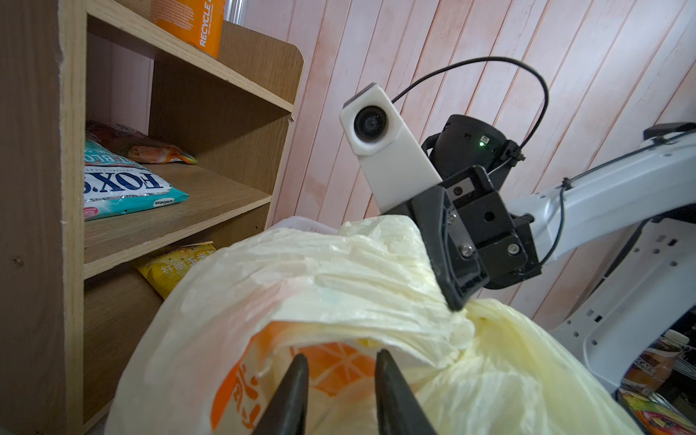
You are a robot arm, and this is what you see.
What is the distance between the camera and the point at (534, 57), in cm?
Its depth is about 52.0 cm.

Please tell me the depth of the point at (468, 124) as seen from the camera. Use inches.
The camera is 8.6 in from the point at (468, 124).

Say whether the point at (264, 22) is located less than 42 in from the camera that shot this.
Yep.

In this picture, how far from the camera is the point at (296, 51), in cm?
About 38.6 cm from the camera.

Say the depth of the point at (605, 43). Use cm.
The camera is 49.3 cm from the point at (605, 43).

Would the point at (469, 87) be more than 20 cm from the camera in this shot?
Yep.

